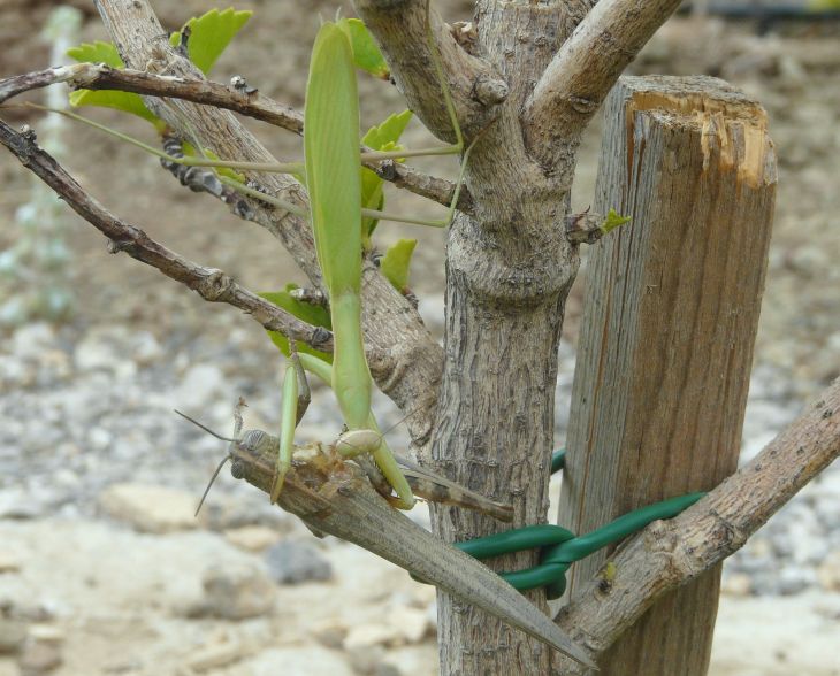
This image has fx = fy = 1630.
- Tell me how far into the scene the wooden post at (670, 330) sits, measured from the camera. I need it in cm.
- 27.0cm
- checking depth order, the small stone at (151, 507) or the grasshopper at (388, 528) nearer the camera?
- the grasshopper
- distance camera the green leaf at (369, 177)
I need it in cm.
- 26.6cm
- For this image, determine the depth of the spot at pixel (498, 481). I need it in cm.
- 26.0cm
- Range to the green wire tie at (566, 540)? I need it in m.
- 0.268m
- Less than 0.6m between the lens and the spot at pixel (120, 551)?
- yes
